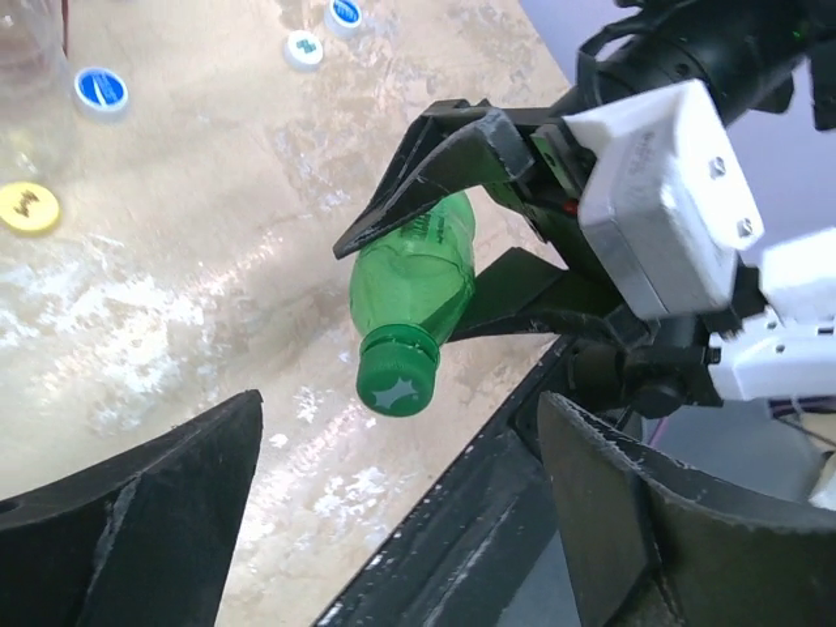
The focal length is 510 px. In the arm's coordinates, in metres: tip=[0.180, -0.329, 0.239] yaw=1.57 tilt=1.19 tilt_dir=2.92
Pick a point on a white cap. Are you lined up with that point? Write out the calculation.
White cap: at (303, 46)
Where the gripper would land if lowered straight down: (246, 440)
Offset right in the image ≈ 0.011 m
Offset up in the image ≈ 0.313 m
Image right, in the arm's axes = (cos(yaw), sin(yaw)) = (cos(1.57), sin(1.57)) = (0.001, 1.000)
Image up, in the arm's axes = (-sin(yaw), cos(yaw)) = (-1.000, 0.001)
Move = offset right × image right + offset up × image up = 0.011 × (0.001, 1.000) + 0.313 × (-1.000, 0.001) = (-0.313, 0.011) m
Goal = tip + move = (0.180, -0.329) + (-0.313, 0.011) = (-0.133, -0.318) m
Length of the move = √((-0.313)² + 0.011²) = 0.313 m
Lined up (within 0.02 m)? 0.313 ≥ 0.02, so no
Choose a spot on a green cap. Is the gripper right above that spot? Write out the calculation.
Green cap: at (399, 353)
Where the gripper would land if lowered straight down: (246, 440)
Offset right in the image ≈ 0.017 m
Offset up in the image ≈ 0.023 m
Image right, in the arm's axes = (cos(yaw), sin(yaw)) = (cos(1.57), sin(1.57)) = (0.001, 1.000)
Image up, in the arm's axes = (-sin(yaw), cos(yaw)) = (-1.000, 0.001)
Move = offset right × image right + offset up × image up = 0.017 × (0.001, 1.000) + 0.023 × (-1.000, 0.001) = (-0.023, 0.017) m
Goal = tip + move = (0.180, -0.329) + (-0.023, 0.017) = (0.157, -0.312) m
Length of the move = √((-0.023)² + 0.017²) = 0.029 m
Lined up (within 0.02 m)? 0.029 ≥ 0.02, so no
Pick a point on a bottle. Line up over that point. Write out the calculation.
Bottle: at (413, 281)
Where the gripper would land if lowered straight down: (246, 440)
Offset right in the image ≈ 0.030 m
Offset up in the image ≈ 0.059 m
Image right, in the arm's axes = (cos(yaw), sin(yaw)) = (cos(1.57), sin(1.57)) = (0.001, 1.000)
Image up, in the arm's axes = (-sin(yaw), cos(yaw)) = (-1.000, 0.001)
Move = offset right × image right + offset up × image up = 0.030 × (0.001, 1.000) + 0.059 × (-1.000, 0.001) = (-0.059, 0.030) m
Goal = tip + move = (0.180, -0.329) + (-0.059, 0.030) = (0.121, -0.299) m
Length of the move = √((-0.059)² + 0.030²) = 0.066 m
Lined up before the move (within 0.02 m)? 0.066 ≥ 0.02, so no
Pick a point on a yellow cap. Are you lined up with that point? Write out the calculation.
Yellow cap: at (30, 209)
Where the gripper would land if lowered straight down: (246, 440)
Offset right in the image ≈ -0.137 m
Offset up in the image ≈ 0.125 m
Image right, in the arm's axes = (cos(yaw), sin(yaw)) = (cos(1.57), sin(1.57)) = (0.001, 1.000)
Image up, in the arm's axes = (-sin(yaw), cos(yaw)) = (-1.000, 0.001)
Move = offset right × image right + offset up × image up = -0.137 × (0.001, 1.000) + 0.125 × (-1.000, 0.001) = (-0.125, -0.137) m
Goal = tip + move = (0.180, -0.329) + (-0.125, -0.137) = (0.055, -0.466) m
Length of the move = √((-0.125)² + (-0.137)²) = 0.185 m
Lined up (within 0.02 m)? 0.185 ≥ 0.02, so no
